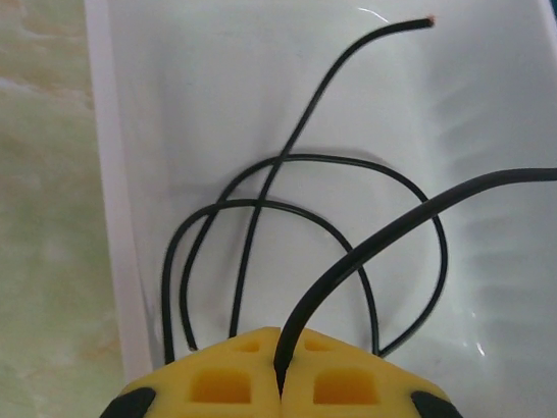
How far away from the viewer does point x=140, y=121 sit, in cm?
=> 15.8
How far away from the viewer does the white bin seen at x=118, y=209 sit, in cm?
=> 9.9
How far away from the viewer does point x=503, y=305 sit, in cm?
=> 17.6
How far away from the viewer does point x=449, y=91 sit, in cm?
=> 18.8
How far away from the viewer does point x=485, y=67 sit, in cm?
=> 17.1
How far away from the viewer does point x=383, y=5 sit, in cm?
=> 18.7
